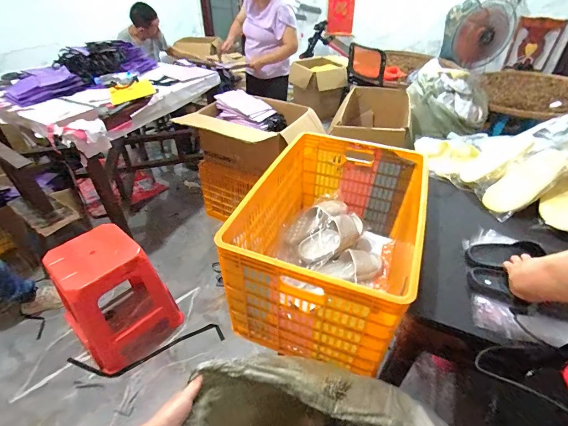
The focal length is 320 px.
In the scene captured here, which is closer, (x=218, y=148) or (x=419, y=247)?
(x=419, y=247)

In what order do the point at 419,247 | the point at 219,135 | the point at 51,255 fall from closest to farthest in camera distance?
the point at 419,247
the point at 51,255
the point at 219,135

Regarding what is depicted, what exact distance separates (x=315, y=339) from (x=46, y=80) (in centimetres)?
169.8

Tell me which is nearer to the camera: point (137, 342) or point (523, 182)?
point (523, 182)

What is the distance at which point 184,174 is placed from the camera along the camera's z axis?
248.2 centimetres

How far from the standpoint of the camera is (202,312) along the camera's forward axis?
147.4cm

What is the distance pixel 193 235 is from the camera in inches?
74.62

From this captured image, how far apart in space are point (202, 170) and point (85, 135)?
2.310 feet

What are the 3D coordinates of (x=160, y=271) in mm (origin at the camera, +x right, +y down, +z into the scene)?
(-718, 339, 1838)

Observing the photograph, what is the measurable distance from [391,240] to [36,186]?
1.41 m

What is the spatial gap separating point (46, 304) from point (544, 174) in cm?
199.8

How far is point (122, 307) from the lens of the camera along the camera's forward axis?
1506 mm

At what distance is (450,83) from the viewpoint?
2.19 meters

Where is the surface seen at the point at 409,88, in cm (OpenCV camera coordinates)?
(91.2, -90.7, 229.3)

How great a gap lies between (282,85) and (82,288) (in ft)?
5.66

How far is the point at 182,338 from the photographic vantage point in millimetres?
1399

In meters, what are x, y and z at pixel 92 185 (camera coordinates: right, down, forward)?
(-1.171, -0.166, 1.933)

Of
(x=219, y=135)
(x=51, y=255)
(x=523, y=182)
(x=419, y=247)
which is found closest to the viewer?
(x=419, y=247)

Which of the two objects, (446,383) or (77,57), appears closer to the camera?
(446,383)

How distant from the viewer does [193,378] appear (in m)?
0.50

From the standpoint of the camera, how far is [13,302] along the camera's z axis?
139.9cm

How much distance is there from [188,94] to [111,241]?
85.4 centimetres

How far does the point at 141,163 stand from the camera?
1949mm
